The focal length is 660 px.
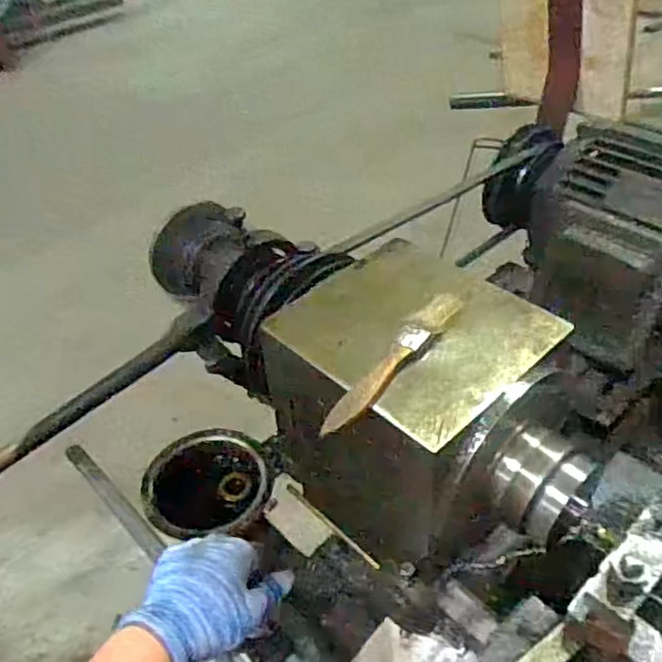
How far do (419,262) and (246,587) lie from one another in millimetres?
294

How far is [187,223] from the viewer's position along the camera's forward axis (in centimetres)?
66.3

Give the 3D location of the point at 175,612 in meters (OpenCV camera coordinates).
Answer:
(-0.103, 0.186, 0.436)

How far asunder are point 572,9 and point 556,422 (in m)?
0.529

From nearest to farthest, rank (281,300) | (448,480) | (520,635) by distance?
(448,480) → (520,635) → (281,300)

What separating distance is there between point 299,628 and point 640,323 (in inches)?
17.70

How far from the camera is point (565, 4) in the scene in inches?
33.16

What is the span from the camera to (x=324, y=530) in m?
0.684

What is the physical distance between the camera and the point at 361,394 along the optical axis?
42.8 centimetres

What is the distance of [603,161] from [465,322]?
1.072 feet

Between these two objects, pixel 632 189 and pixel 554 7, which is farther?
pixel 554 7

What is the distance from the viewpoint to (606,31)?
0.828 m

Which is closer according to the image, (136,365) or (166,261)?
(136,365)

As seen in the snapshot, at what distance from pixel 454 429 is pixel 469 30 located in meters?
1.582

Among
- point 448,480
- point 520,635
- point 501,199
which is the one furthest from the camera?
point 501,199

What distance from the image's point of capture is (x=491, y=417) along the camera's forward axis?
42.2cm

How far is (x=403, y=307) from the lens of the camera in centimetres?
54.1

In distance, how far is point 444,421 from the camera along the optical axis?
16.36 inches

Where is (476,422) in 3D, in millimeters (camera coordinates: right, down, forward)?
(93, 58, 420)

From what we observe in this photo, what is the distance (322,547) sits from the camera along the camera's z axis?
0.680m

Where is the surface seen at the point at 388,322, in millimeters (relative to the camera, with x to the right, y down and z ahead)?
(46, -7, 532)

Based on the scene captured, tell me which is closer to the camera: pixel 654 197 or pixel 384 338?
pixel 384 338

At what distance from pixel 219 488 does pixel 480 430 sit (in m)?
0.372
